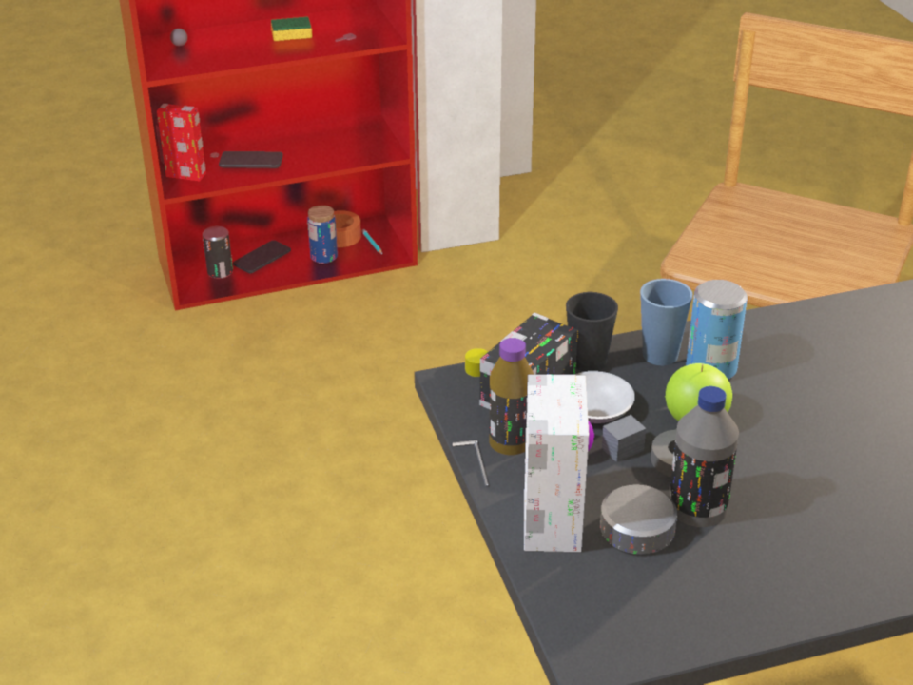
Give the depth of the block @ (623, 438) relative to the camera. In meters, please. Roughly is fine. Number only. 1.7
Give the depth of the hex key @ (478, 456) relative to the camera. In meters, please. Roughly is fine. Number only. 1.7
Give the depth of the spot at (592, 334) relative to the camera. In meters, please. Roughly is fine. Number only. 1.8
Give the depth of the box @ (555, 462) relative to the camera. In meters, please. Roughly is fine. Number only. 1.5
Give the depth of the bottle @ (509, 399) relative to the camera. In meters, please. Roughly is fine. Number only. 1.7
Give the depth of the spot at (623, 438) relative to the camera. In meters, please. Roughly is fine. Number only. 1.7
